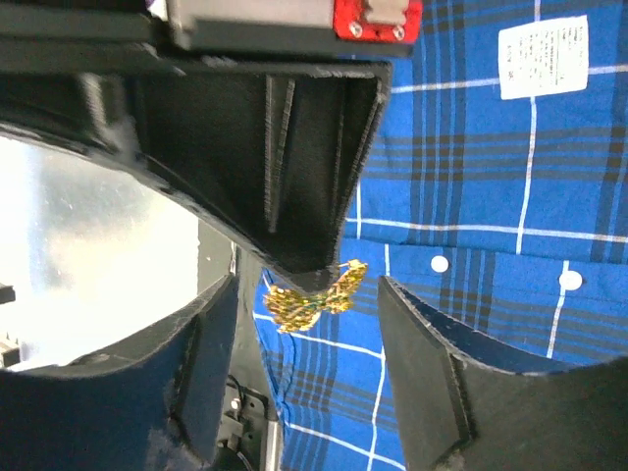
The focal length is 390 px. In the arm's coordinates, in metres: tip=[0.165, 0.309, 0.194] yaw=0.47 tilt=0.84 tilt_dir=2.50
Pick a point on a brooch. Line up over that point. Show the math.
Brooch: at (296, 312)
Spot straight below the gripper: (307, 289)
Error right in the picture ≈ -0.002 m
Error up in the picture ≈ -0.009 m
Picture right, in the arm's axes = (cos(yaw), sin(yaw)) = (cos(0.47), sin(0.47)) = (0.892, 0.453)
Picture up, in the arm's axes = (-sin(yaw), cos(yaw)) = (-0.453, 0.892)
Move = error right * picture right + error up * picture up = -0.002 * (0.892, 0.453) + (-0.009) * (-0.453, 0.892) = (0.002, -0.009) m
New position = tip + move = (0.165, 0.309) + (0.002, -0.009) = (0.167, 0.300) m
Length of the move = sqrt(0.002^2 + (-0.009)^2) = 0.009 m
Lined up before the move (within 0.02 m)? 0.009 < 0.02, so yes
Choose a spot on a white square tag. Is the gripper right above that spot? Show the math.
White square tag: at (542, 59)
Spot straight below the gripper: (307, 289)
Error right in the picture ≈ 0.086 m
Error up in the picture ≈ 0.120 m
Picture right, in the arm's axes = (cos(yaw), sin(yaw)) = (cos(0.47), sin(0.47)) = (0.892, 0.453)
Picture up, in the arm's axes = (-sin(yaw), cos(yaw)) = (-0.453, 0.892)
Move = error right * picture right + error up * picture up = 0.086 * (0.892, 0.453) + 0.120 * (-0.453, 0.892) = (0.022, 0.146) m
New position = tip + move = (0.165, 0.309) + (0.022, 0.146) = (0.187, 0.455) m
Length of the move = sqrt(0.022^2 + 0.146^2) = 0.148 m
Lined up (within 0.02 m)? 0.148 >= 0.02, so no
